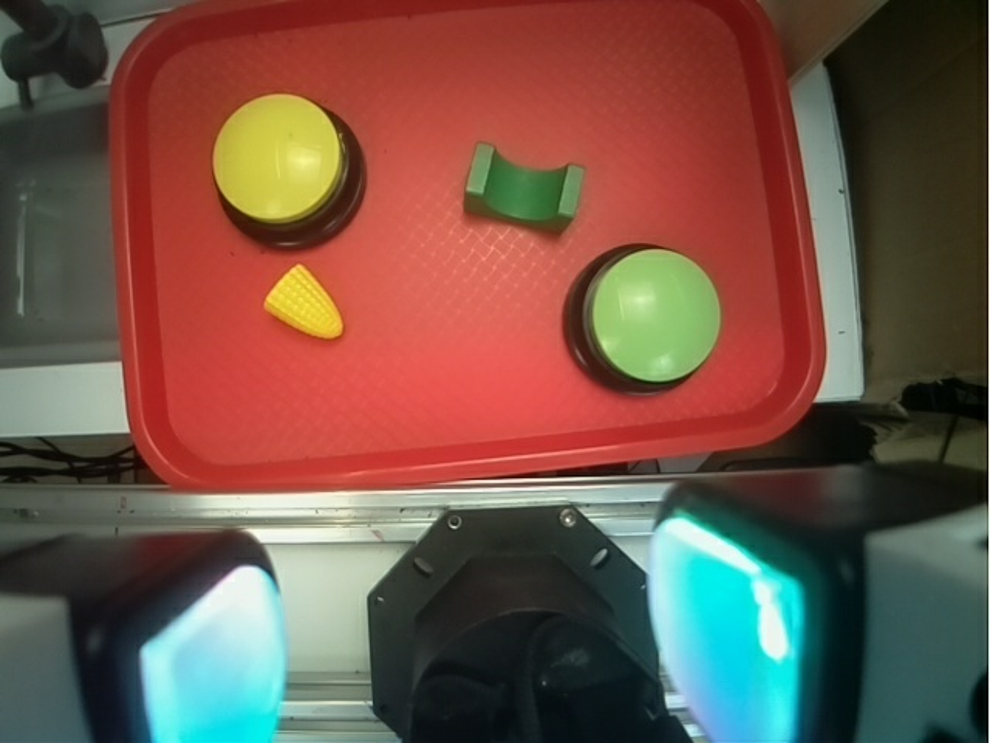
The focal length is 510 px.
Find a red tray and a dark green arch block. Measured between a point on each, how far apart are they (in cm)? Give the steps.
Red tray: at (449, 420), depth ≈ 28.6 cm
Dark green arch block: at (523, 186), depth ≈ 26.9 cm
Difference in the image plane ≈ 13.1 cm
Depth difference = 28.6 - 26.9 = 1.7 cm
Total distance = √(difference in the image plane² + depth difference²) = √(13.1² + 1.7²) = 13.2 cm
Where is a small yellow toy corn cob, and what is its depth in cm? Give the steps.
Pixel: (303, 302)
Edge pixels: (278, 281), (335, 338)
Apparent span = √((335 - 278)² + (338 - 281)²) = 81 px
Real span ≈ 4.2 cm
Distance = focal length · real span / apparent span = 510 · 4.2 / 81 = 26.4 cm
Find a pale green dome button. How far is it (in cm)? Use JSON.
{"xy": [656, 316], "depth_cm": 24.9}
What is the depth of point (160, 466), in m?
0.274
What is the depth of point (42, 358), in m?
0.297
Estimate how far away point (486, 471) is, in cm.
27.6
